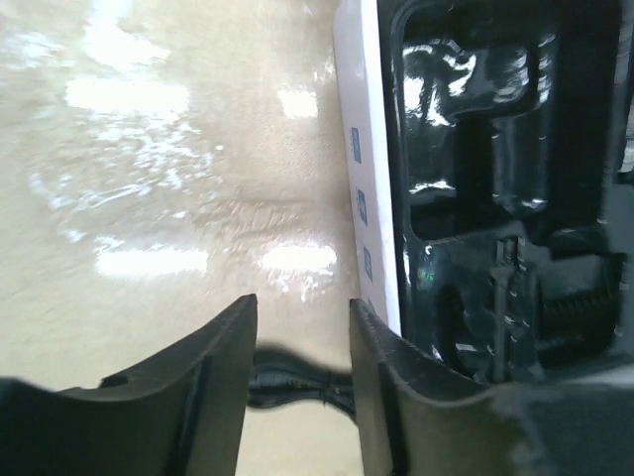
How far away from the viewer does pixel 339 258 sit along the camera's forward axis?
0.739 feet

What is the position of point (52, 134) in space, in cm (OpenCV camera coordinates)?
(-12.9, -5.1, 18.2)

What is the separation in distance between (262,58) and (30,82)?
10.6 cm

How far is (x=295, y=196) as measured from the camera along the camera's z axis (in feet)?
0.69

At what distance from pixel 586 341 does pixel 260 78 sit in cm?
22.5

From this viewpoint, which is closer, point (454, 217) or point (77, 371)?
point (454, 217)

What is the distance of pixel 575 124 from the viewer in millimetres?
187

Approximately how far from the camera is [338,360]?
0.808 ft

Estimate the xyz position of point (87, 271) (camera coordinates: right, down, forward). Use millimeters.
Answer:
(-125, 16, 204)

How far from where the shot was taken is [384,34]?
141mm

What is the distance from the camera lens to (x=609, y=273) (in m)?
0.20

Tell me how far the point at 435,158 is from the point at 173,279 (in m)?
0.15

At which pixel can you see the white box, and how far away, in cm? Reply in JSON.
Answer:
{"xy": [369, 149], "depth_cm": 15.4}

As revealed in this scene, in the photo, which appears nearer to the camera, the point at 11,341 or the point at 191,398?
the point at 191,398

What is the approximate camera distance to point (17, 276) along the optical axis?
7.81 inches

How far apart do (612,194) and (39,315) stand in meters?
0.30

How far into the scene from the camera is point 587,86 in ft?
0.58

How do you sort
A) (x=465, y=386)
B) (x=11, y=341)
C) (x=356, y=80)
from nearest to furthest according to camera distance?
1. (x=465, y=386)
2. (x=356, y=80)
3. (x=11, y=341)
